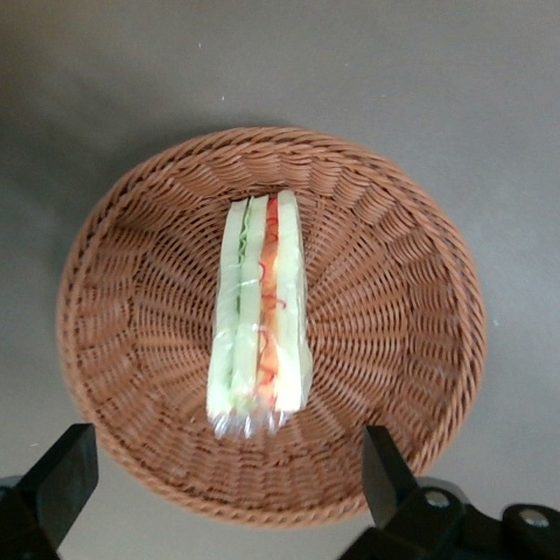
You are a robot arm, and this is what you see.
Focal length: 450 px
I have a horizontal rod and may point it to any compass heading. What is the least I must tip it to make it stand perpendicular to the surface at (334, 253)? 80°
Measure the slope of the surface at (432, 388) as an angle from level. 62°
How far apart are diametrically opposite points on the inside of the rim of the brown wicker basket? 10.7 inches
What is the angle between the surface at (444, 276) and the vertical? 23°
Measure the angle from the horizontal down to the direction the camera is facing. 76°
